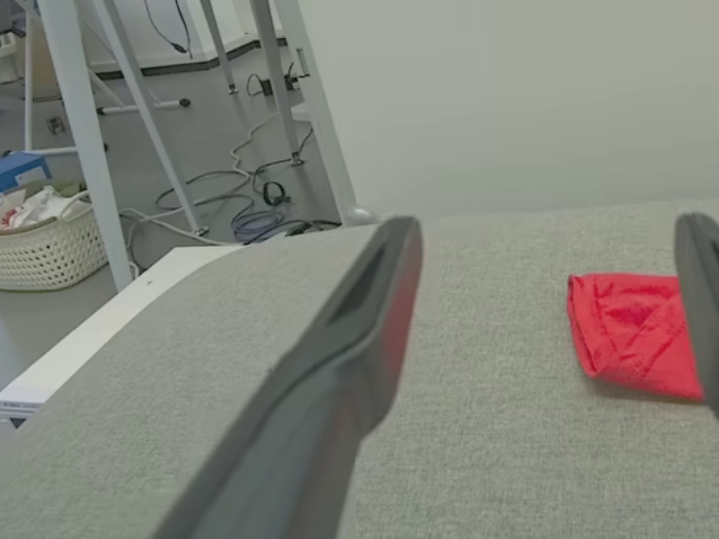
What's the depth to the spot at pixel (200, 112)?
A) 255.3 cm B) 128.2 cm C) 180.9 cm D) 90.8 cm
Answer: A
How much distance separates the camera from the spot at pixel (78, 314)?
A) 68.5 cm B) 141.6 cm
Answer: B
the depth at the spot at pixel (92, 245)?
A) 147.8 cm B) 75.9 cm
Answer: A
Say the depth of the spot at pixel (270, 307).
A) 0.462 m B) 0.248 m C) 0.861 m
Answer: A
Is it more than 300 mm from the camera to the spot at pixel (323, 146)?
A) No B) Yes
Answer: B
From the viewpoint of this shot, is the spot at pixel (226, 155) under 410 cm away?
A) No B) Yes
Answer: B
